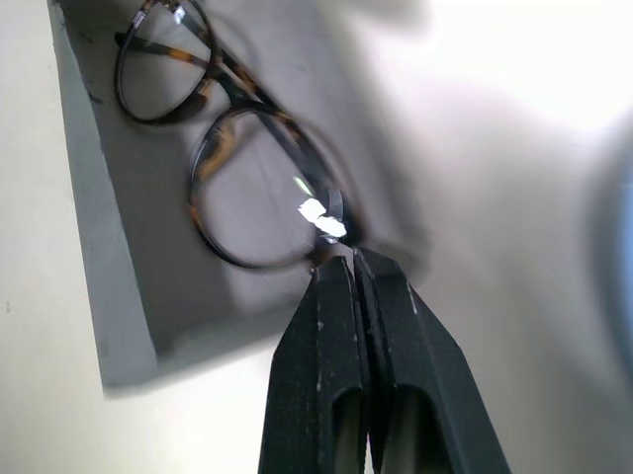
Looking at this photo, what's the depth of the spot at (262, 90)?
15.7cm
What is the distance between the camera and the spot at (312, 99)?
15.5cm
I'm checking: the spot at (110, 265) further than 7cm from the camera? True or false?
true
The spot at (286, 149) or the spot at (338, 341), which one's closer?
the spot at (338, 341)
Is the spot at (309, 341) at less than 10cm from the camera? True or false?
true
